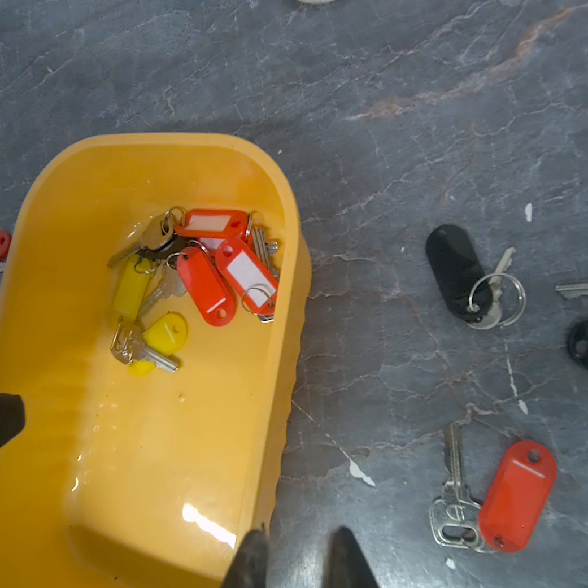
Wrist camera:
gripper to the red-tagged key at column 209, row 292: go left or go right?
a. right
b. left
b
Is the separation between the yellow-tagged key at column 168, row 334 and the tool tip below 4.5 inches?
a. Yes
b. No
b
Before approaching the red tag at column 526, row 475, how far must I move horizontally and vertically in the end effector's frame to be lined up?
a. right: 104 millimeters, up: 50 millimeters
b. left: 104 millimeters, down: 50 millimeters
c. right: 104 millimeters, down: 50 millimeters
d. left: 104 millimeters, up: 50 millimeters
c
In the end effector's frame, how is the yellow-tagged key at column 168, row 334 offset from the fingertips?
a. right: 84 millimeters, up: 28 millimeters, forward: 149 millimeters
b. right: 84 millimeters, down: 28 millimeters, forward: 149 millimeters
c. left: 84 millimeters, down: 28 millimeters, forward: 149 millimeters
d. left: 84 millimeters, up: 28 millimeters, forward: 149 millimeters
c
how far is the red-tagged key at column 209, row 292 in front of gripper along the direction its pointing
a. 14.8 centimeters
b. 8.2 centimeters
a
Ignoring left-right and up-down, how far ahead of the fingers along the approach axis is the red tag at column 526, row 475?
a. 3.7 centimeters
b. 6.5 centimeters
b
